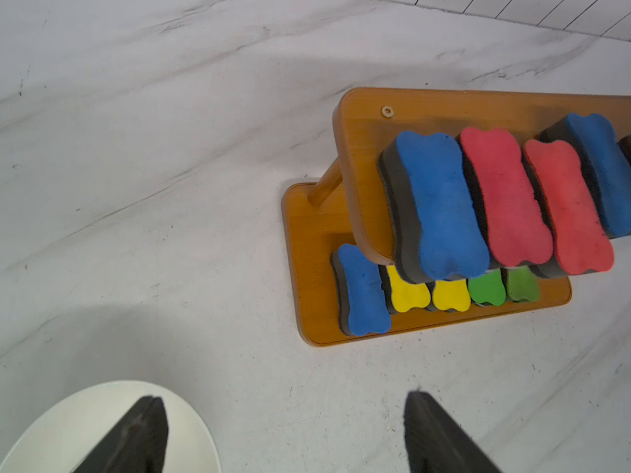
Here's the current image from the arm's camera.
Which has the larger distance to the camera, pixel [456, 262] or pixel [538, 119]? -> Pixel [538, 119].
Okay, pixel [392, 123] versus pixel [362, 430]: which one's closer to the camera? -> Pixel [392, 123].
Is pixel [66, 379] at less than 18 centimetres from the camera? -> No.
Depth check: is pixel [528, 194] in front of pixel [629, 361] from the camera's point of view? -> Yes.
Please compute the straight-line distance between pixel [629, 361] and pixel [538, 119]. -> 31.4 centimetres.
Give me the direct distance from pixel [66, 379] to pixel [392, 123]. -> 27.0 centimetres.
